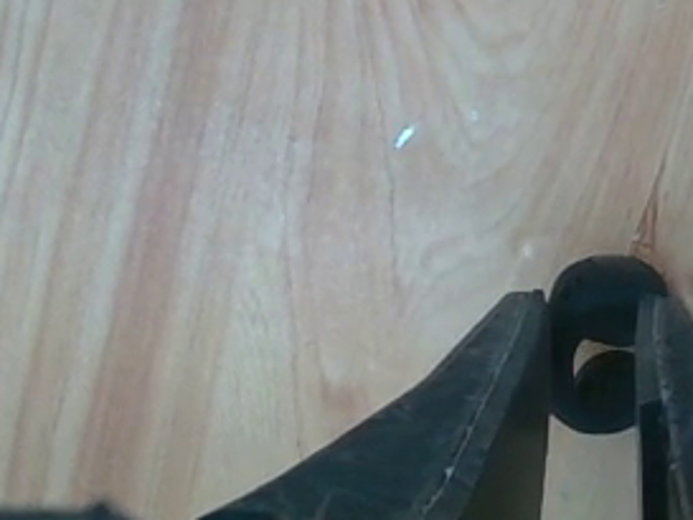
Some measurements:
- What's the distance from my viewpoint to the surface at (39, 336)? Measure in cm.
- 19cm
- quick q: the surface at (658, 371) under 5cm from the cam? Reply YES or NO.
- NO
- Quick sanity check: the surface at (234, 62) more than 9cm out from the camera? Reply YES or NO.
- YES
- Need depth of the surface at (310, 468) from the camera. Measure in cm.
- 9cm
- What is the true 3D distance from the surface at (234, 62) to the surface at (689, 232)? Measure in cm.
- 7cm
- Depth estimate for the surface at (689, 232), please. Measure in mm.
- 160mm
